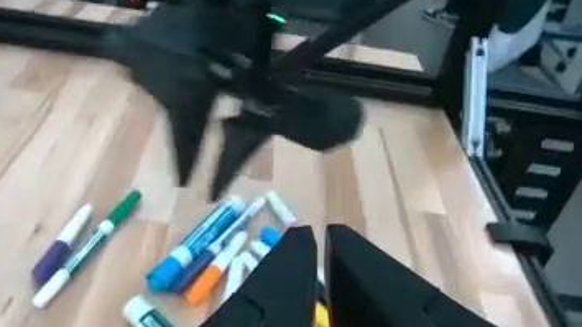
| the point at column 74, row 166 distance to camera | 49.8 cm. |
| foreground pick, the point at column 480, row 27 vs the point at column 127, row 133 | The point at column 127, row 133. |
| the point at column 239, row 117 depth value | 33.8 cm. |
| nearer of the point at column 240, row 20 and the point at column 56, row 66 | The point at column 240, row 20. |
